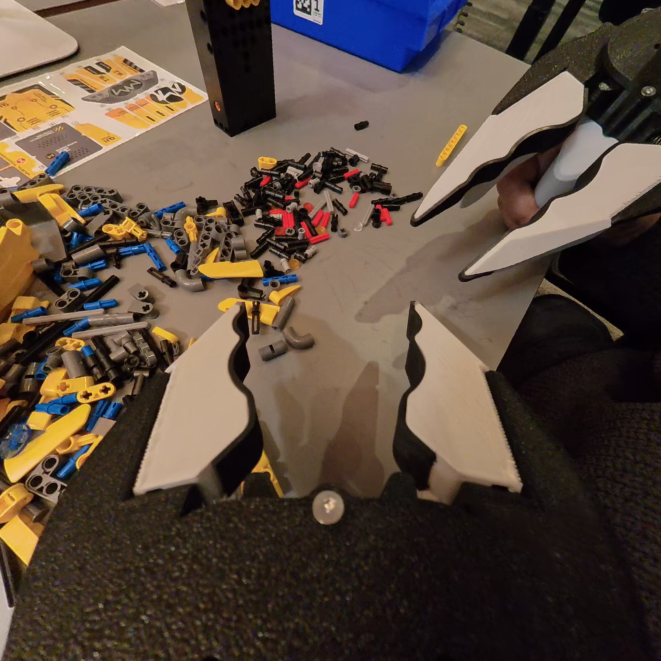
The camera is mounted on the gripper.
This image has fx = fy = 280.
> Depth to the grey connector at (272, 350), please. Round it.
17 centimetres, roughly.
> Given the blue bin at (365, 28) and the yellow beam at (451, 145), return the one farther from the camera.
The blue bin is further.
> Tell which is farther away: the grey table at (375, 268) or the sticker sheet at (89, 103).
My answer is the sticker sheet.
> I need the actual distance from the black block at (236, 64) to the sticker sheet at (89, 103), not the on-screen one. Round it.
Estimated: 15 centimetres.
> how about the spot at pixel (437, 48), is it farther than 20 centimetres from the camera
yes
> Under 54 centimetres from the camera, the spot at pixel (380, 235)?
yes
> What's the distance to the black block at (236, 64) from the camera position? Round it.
About 22 centimetres from the camera.
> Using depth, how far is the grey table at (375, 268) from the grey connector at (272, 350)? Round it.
Estimated: 10 centimetres.
